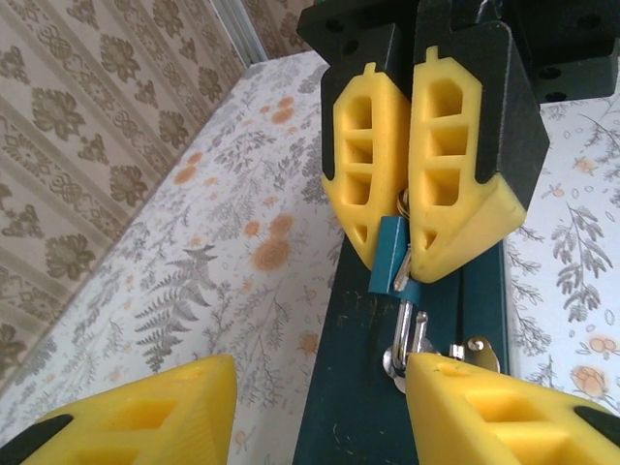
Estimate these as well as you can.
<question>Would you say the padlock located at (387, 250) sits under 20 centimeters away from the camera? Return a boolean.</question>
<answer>True</answer>
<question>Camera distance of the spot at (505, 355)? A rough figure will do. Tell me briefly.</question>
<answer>Looks like 14 centimeters.</answer>
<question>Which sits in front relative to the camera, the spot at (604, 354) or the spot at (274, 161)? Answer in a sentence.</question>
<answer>It looks like the spot at (604, 354) is nearer.</answer>
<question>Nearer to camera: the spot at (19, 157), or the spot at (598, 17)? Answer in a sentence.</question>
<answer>I'd say the spot at (598, 17).</answer>
